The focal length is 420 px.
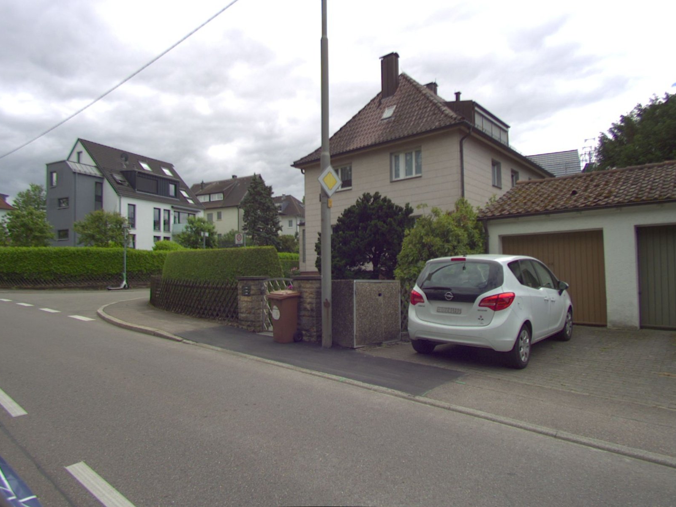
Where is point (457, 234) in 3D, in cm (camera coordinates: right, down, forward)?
(281, -44, 1001)

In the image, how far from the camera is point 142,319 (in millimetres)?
10243

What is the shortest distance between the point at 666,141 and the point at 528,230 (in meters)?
10.9

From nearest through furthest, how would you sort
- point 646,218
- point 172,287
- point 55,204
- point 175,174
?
point 646,218, point 172,287, point 55,204, point 175,174

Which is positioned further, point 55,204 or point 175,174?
point 175,174

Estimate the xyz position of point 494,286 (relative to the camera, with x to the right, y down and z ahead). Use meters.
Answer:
(2.16, 0.44, 5.86)

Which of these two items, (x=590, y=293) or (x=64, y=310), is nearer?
(x=590, y=293)

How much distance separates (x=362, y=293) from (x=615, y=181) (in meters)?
7.71

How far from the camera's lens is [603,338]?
8.14 m

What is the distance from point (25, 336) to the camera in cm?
840

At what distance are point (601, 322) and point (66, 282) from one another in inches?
1066

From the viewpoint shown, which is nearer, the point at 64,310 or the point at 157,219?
the point at 64,310

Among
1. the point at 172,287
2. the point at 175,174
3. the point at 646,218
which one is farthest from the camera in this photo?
the point at 175,174

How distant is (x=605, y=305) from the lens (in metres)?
9.48

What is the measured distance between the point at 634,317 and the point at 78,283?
2740 cm

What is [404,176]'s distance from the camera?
18.3 meters

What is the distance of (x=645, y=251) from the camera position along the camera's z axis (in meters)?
9.01

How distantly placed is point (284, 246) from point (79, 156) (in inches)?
980

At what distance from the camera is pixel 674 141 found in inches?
657

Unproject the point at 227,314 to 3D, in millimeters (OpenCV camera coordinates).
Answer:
(-2514, 1337, 9528)

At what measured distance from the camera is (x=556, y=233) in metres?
10.1

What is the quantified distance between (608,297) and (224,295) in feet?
28.2

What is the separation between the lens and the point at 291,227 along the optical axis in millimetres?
68772
